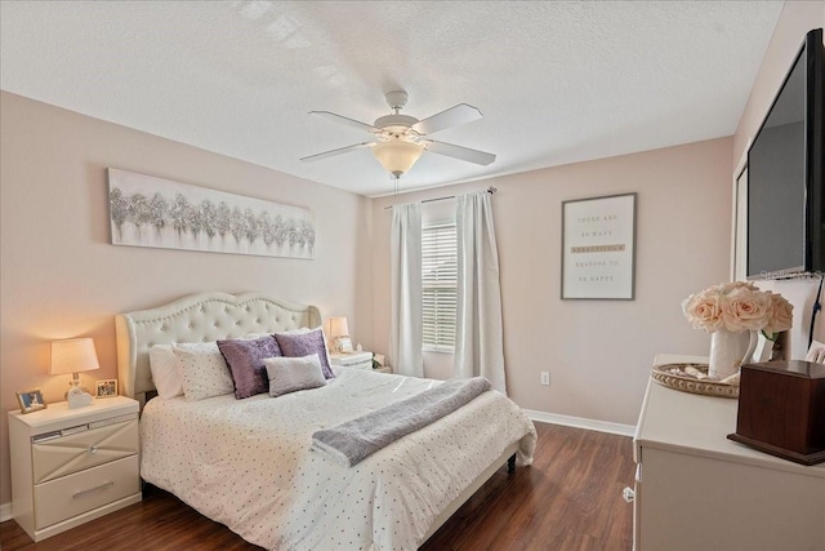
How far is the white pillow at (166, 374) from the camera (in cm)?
288.5
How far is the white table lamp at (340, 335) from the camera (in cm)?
453.5
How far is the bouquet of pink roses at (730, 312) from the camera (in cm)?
138.2
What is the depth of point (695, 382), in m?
1.475
